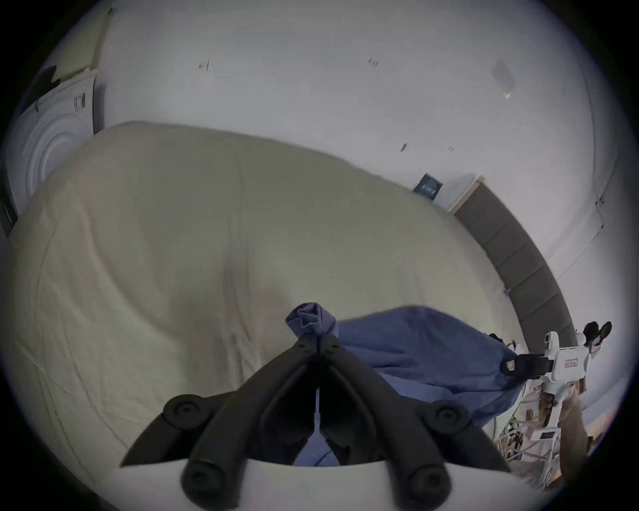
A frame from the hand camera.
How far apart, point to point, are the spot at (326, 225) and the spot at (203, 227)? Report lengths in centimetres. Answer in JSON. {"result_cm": 27.0}
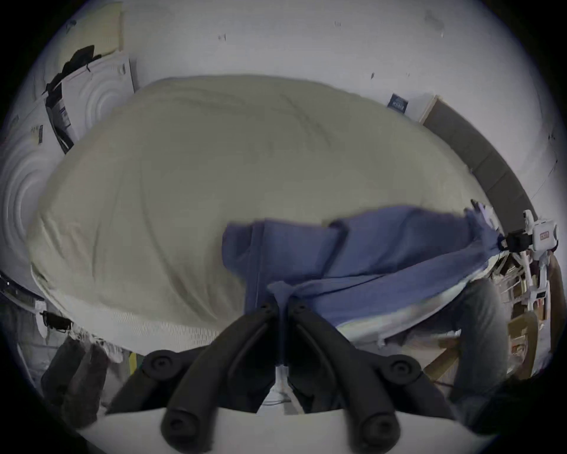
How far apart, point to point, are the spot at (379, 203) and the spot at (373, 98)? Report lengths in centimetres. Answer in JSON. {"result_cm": 119.7}
